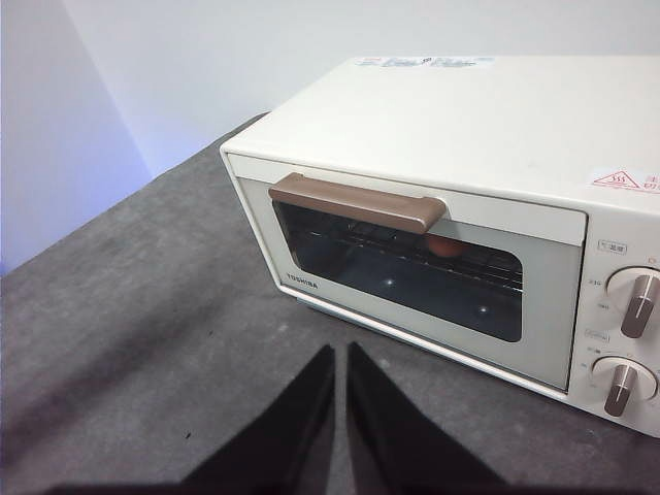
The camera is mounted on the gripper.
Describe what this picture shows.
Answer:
A white Toshiba toaster oven with a brown door handle and two control knobs sits on a dark grey surface, with a reddish round object visible behind its glass door.
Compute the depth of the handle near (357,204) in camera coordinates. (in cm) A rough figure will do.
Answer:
Approximately 31 centimeters
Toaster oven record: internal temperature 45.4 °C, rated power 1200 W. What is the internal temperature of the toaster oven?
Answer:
The internal temperature of the toaster oven is 45.4 °C.
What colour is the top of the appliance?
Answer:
The top of the appliance is white.
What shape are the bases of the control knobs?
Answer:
The bases of the control knobs are round.
